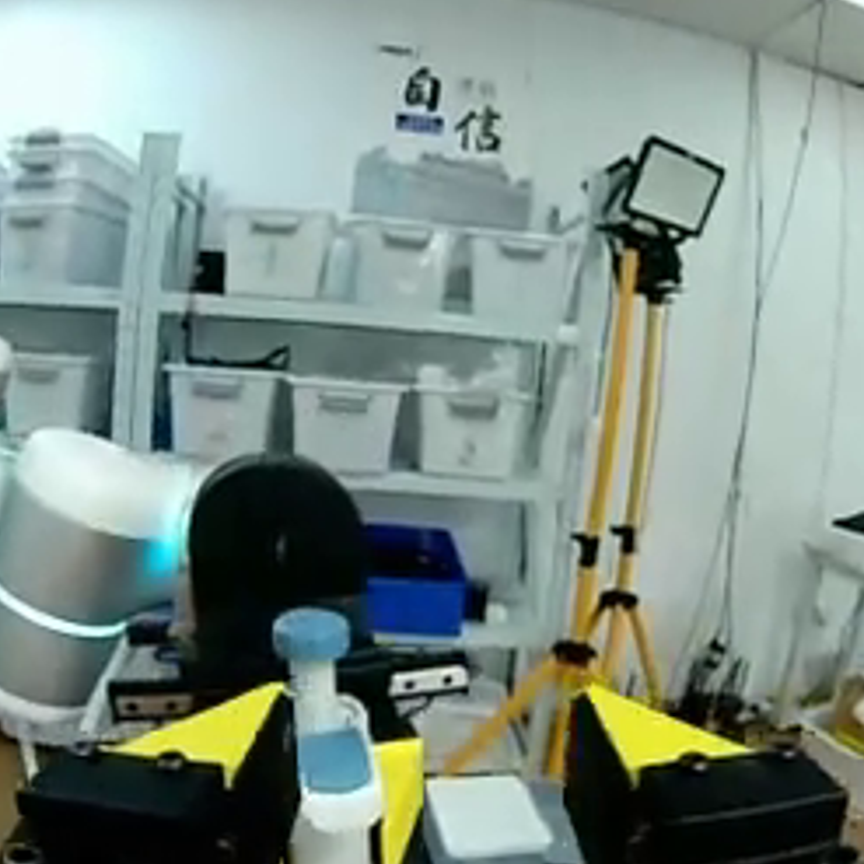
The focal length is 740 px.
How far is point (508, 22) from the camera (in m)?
2.352
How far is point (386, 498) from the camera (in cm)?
243.7
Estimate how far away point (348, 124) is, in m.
2.322
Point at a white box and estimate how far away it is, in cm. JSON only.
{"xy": [341, 418], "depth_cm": 180.0}
